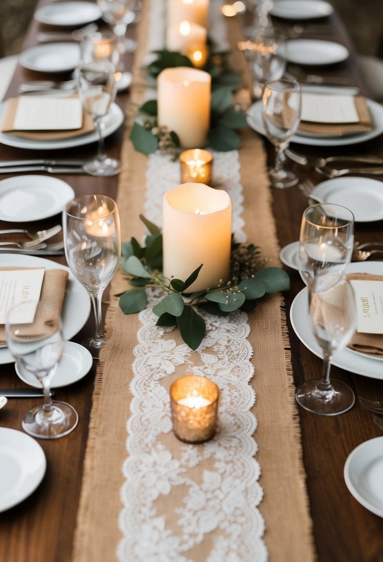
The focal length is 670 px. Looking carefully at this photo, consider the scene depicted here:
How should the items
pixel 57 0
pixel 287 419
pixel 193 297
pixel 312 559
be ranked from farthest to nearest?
pixel 57 0, pixel 193 297, pixel 287 419, pixel 312 559

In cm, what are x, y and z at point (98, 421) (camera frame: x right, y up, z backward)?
(-13, -19, -91)

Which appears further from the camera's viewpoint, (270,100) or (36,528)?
(270,100)

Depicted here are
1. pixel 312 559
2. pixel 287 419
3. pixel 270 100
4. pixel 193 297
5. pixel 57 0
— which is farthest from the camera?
pixel 57 0

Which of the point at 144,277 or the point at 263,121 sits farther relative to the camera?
the point at 263,121

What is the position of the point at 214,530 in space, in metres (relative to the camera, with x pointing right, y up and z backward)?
(0.03, -0.29, -0.78)

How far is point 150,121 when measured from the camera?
1.68 metres

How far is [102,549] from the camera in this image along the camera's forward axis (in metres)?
0.76

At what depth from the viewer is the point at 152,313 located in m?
1.11

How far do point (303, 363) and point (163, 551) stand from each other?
383 mm

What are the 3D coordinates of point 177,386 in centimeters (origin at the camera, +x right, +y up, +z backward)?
(-2, -14, -89)

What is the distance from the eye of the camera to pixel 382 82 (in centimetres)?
267

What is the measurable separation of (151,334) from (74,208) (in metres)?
0.24

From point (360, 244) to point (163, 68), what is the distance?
0.87 m

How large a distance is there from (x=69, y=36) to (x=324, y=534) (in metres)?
1.91

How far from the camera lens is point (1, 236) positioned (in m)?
1.30

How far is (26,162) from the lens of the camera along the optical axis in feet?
4.98

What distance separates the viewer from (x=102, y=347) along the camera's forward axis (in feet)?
3.41

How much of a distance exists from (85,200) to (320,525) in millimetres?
600

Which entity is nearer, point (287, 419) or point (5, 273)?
point (287, 419)

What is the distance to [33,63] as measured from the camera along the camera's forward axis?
2025 mm

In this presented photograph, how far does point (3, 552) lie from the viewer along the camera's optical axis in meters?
0.76

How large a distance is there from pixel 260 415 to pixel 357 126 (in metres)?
0.95
